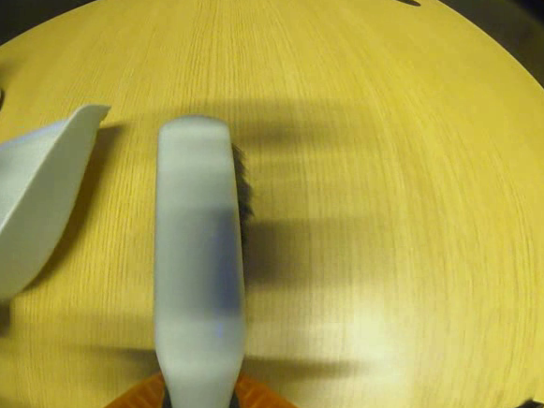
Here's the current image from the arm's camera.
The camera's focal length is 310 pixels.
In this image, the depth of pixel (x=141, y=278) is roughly 13.5 cm.
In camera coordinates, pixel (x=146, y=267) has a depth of 13.7 cm.
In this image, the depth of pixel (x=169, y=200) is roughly 10.7 cm.
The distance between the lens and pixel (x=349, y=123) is 17.1 cm.
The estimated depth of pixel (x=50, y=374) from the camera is 11.1 cm.
